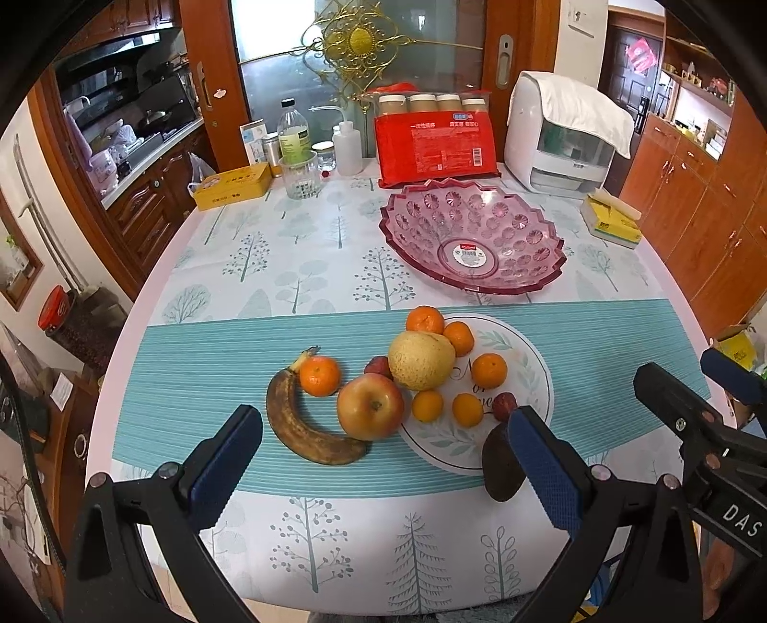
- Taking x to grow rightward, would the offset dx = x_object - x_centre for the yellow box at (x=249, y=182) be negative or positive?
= negative
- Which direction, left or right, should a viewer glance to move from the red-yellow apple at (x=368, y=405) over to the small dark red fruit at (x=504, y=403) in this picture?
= right
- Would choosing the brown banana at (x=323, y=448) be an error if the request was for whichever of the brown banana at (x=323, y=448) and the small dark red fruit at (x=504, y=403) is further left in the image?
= no
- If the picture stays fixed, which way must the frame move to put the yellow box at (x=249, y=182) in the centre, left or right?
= left
